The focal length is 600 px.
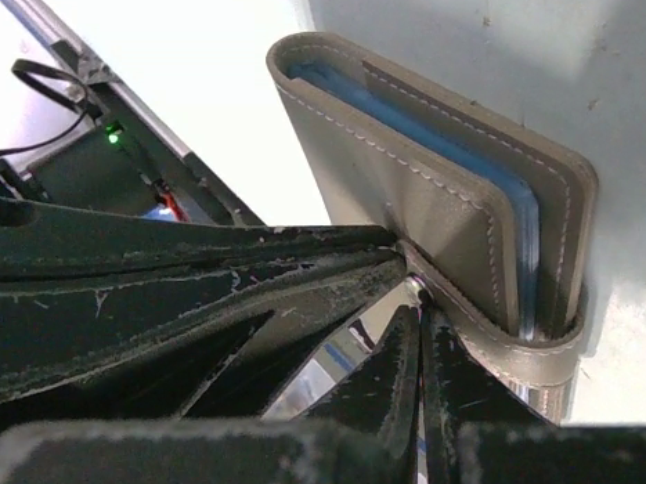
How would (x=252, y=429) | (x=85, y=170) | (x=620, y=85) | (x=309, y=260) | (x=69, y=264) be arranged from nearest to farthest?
(x=252, y=429)
(x=620, y=85)
(x=69, y=264)
(x=309, y=260)
(x=85, y=170)

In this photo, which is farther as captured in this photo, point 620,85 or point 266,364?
point 266,364

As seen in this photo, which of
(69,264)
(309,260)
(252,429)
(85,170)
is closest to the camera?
(252,429)

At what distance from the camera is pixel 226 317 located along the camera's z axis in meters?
0.119

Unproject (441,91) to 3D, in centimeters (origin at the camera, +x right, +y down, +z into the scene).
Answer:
(2.3, -2.9, 11.2)

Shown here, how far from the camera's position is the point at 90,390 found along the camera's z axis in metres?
0.118

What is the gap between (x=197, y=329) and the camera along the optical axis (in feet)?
0.382

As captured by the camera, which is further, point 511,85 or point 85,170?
point 85,170

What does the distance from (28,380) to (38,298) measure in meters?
0.015

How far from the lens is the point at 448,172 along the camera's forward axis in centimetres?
10.6

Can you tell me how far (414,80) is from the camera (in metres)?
0.116

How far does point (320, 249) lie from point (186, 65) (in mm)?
140

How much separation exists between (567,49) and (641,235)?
0.110 ft

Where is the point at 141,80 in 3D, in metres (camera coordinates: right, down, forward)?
(-0.091, -0.083, 0.328)

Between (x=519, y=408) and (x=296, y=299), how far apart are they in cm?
5.9

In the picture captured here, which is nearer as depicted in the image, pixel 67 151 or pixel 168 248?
pixel 168 248

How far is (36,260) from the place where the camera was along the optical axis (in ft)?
0.358

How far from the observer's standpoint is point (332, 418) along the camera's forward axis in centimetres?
8.0

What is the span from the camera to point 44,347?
99mm

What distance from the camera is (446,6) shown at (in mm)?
99

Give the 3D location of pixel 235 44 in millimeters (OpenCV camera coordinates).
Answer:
(-25, -60, 188)

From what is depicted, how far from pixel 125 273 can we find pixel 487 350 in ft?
0.245
